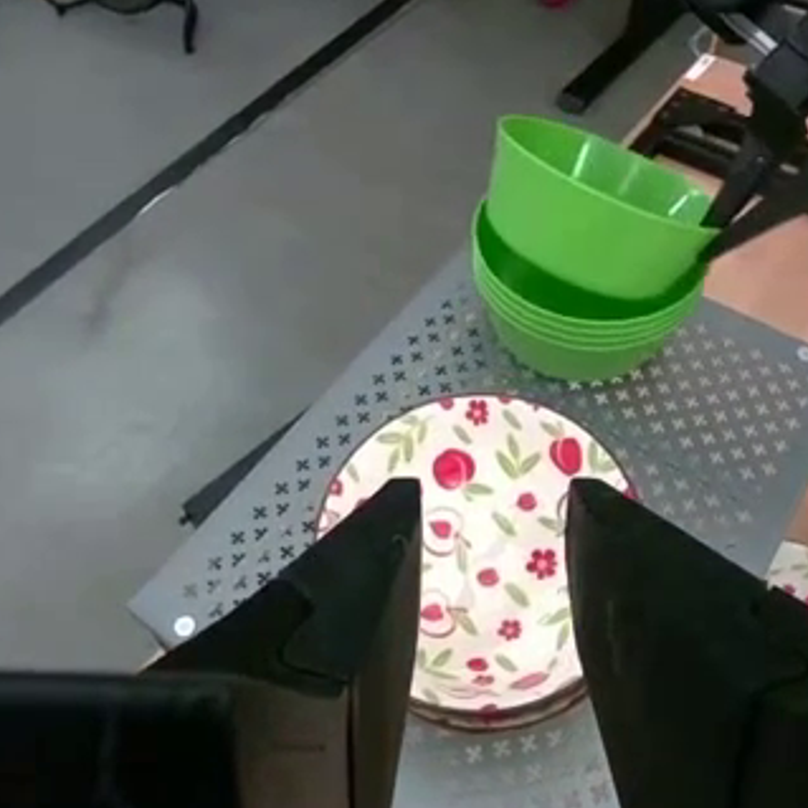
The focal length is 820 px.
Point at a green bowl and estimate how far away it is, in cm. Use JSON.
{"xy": [593, 211], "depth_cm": 36.5}
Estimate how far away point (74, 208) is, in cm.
198.8
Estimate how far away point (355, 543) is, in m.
0.084
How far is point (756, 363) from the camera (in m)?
0.444
